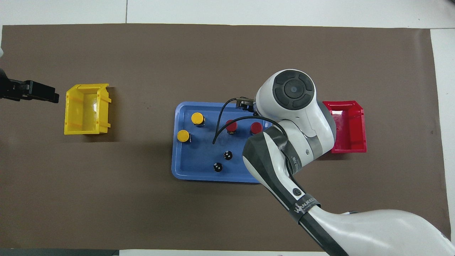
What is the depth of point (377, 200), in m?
0.830
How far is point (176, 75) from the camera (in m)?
0.882
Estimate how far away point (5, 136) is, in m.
0.849
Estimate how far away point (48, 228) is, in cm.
81.4
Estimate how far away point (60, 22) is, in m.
0.909
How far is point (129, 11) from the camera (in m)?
0.907
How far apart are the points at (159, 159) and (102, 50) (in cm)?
44.7
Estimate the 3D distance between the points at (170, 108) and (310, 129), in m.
0.567
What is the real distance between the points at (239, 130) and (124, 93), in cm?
43.1
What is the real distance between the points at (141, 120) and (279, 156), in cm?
59.5
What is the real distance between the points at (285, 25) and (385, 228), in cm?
77.4
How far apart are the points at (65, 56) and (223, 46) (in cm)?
57.6
